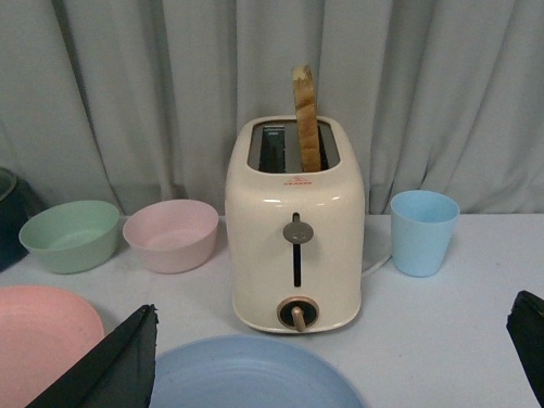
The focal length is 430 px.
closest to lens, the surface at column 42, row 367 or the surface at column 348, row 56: the surface at column 42, row 367
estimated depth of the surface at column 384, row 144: 55 cm
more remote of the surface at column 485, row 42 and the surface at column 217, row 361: the surface at column 485, row 42
